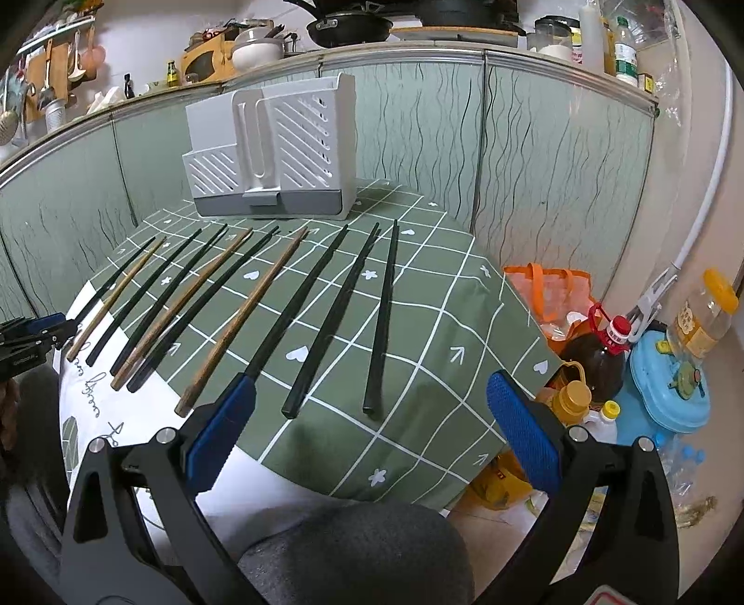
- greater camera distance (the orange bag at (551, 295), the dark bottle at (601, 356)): orange bag
